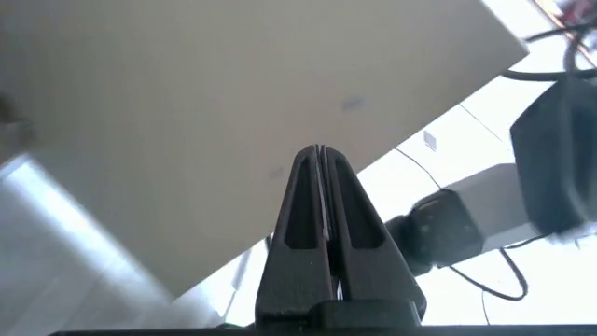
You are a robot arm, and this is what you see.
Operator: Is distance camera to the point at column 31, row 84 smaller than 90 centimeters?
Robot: Yep.
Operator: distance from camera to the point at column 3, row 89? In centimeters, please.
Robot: That's 45.7 centimeters.
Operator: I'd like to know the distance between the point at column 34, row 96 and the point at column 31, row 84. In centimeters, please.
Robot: approx 2.0 centimeters
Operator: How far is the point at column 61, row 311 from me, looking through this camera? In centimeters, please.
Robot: Approximately 56.7 centimeters.
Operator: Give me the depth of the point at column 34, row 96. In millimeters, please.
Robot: About 453 millimeters from the camera.
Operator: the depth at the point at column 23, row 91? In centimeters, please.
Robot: The depth is 45.3 centimeters.
